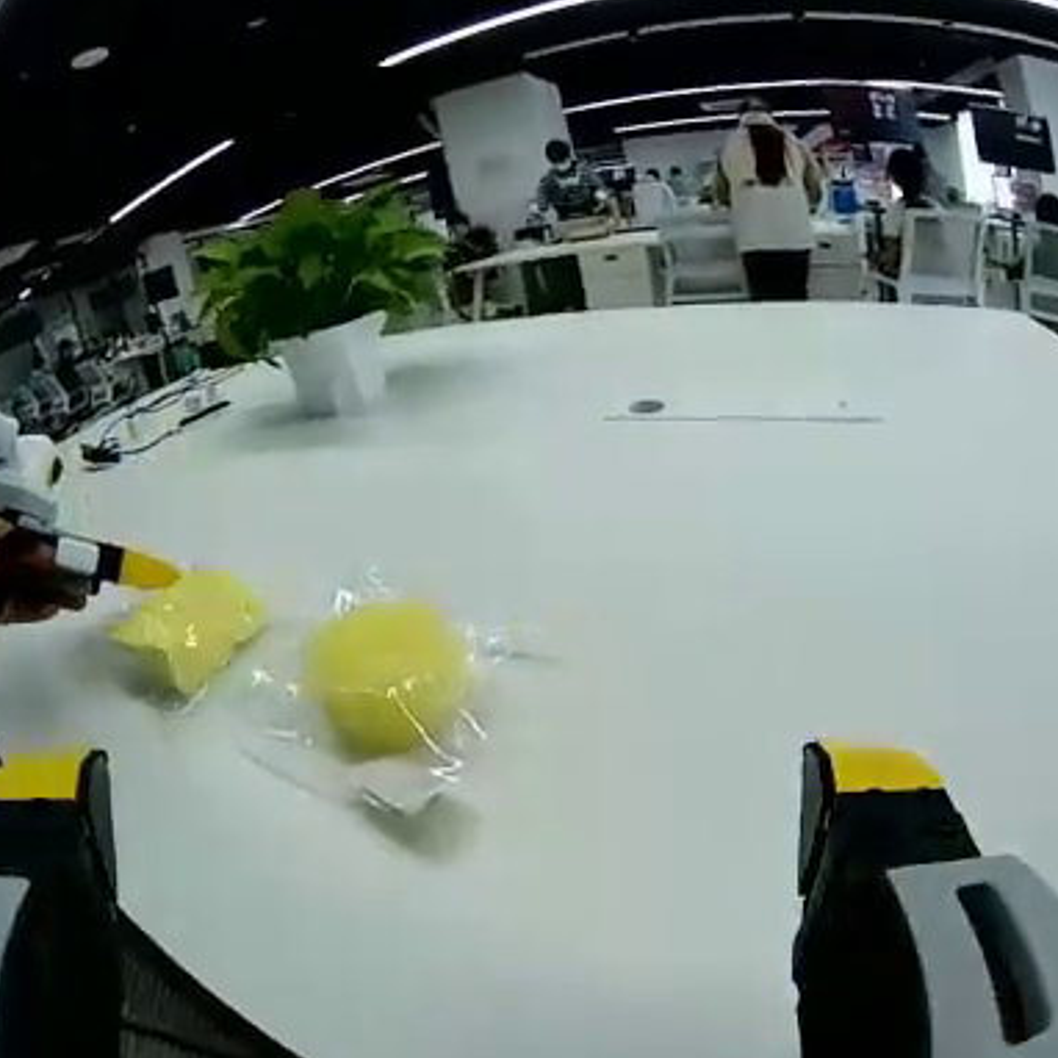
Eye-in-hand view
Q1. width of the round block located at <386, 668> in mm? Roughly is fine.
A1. 75 mm.

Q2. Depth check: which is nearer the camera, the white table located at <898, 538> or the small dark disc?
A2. The white table.

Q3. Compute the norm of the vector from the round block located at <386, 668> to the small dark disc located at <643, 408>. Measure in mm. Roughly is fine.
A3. 436 mm.

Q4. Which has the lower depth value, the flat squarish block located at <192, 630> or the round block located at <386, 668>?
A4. The round block.

